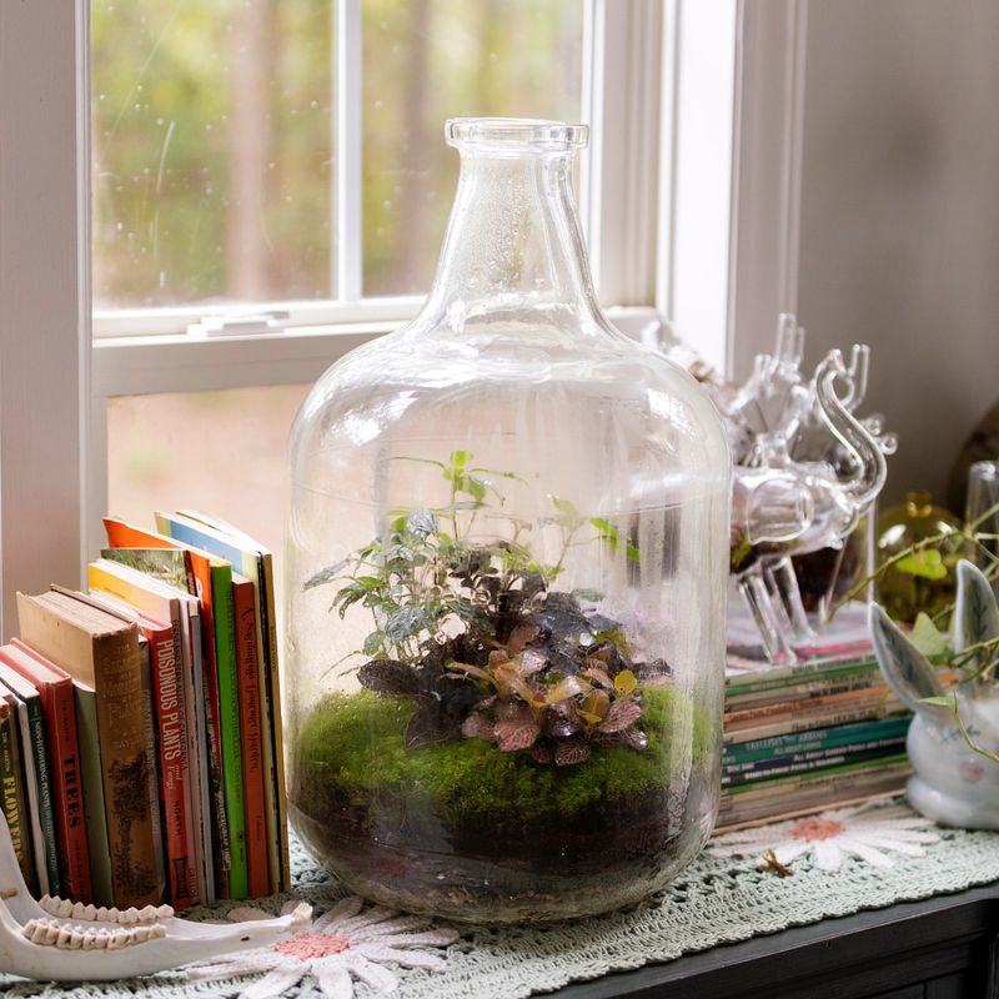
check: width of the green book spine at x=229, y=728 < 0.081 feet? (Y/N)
Y
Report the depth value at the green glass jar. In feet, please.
5 feet
